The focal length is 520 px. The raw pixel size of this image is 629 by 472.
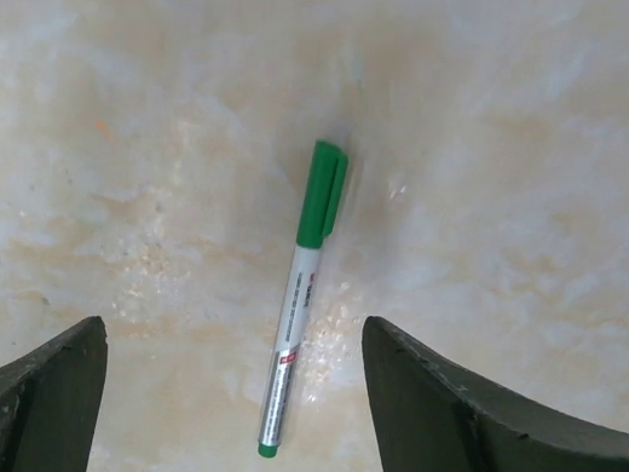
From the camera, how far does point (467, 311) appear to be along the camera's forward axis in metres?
0.229

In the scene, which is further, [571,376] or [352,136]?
[571,376]

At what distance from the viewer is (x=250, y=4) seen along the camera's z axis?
0.202 meters

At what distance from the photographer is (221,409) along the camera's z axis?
238 mm

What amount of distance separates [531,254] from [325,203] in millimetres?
86

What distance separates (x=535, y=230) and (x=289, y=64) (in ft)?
0.388

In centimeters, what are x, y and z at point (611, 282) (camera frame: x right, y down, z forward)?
(11.9, 1.9, 22.7)

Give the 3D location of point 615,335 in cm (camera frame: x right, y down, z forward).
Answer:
(12.4, 4.2, 23.2)

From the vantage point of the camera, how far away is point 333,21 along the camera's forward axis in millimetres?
204

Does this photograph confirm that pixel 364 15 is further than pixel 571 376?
No

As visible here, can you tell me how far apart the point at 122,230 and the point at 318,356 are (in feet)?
0.336

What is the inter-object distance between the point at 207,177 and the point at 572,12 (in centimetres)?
14.9

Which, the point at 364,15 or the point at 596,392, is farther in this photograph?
the point at 596,392

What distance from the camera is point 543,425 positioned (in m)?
0.080

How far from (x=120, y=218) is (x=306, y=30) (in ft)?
0.355

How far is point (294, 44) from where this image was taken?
0.205 metres

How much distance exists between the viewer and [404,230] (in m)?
0.221

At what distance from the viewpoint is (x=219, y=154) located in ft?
0.701

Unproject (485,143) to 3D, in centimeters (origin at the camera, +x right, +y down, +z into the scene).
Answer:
(6.6, -3.6, 21.4)

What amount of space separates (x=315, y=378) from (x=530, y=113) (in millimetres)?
139

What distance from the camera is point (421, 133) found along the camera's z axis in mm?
213
